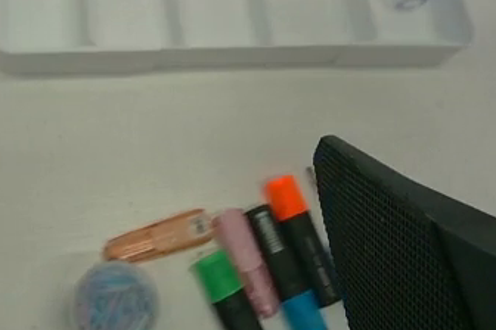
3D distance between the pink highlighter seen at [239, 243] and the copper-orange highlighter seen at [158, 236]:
6.4 centimeters
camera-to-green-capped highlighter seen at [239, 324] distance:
42.2 centimeters
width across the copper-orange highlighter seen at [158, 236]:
2.6 centimeters
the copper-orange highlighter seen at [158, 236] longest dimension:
8.8 centimeters
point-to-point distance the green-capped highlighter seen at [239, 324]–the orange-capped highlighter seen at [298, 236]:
8.4 centimeters
